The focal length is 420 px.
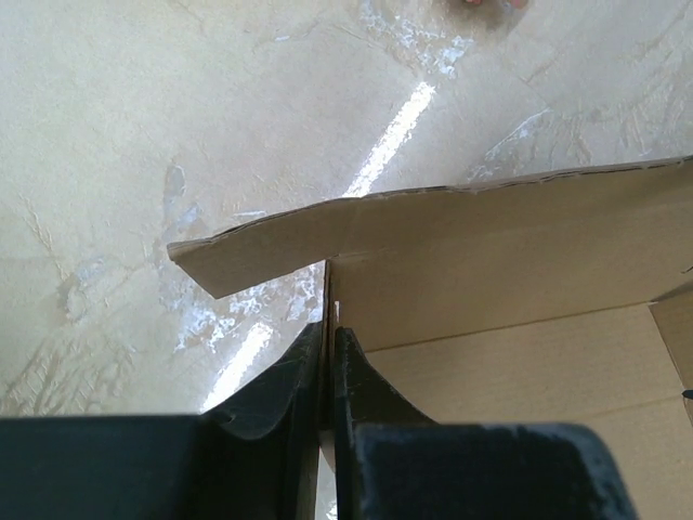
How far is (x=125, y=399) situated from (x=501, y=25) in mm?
336

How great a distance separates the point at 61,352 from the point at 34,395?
1.28 inches

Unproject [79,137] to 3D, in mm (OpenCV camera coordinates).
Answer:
(-177, -82, 270)

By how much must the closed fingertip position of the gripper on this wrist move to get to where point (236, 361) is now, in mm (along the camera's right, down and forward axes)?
(-65, 37, 116)

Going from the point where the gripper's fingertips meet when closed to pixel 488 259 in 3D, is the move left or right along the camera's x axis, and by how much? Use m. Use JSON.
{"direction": "right", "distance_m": 0.055}

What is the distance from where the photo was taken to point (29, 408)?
26.7 centimetres

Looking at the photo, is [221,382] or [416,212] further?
[221,382]

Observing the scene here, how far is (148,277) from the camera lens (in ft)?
0.875

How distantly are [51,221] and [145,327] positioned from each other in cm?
9.3

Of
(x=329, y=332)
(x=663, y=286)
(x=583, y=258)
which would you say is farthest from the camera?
(x=663, y=286)

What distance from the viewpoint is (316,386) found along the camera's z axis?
3.55 inches

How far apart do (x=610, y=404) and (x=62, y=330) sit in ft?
1.078

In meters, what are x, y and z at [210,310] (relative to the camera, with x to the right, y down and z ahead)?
(-0.090, 0.029, 0.265)

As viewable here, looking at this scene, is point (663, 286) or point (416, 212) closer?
point (416, 212)

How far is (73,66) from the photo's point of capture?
27.1 cm

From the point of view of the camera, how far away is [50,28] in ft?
0.893

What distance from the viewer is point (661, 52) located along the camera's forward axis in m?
0.262

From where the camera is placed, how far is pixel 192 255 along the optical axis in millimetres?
93

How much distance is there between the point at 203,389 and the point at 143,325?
0.056 m

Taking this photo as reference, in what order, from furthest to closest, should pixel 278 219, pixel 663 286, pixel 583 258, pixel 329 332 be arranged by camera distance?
1. pixel 663 286
2. pixel 583 258
3. pixel 329 332
4. pixel 278 219

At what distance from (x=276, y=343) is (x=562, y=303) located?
0.539ft

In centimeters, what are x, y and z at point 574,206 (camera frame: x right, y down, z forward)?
(6.4, -1.7, 12.1)

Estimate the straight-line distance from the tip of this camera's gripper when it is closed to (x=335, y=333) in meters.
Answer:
0.018

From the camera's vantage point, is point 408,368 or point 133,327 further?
point 133,327

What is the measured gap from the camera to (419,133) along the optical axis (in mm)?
264

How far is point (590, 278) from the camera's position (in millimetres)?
186

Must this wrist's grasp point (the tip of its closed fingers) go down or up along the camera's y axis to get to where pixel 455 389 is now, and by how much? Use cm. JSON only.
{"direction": "down", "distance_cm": 4.2}
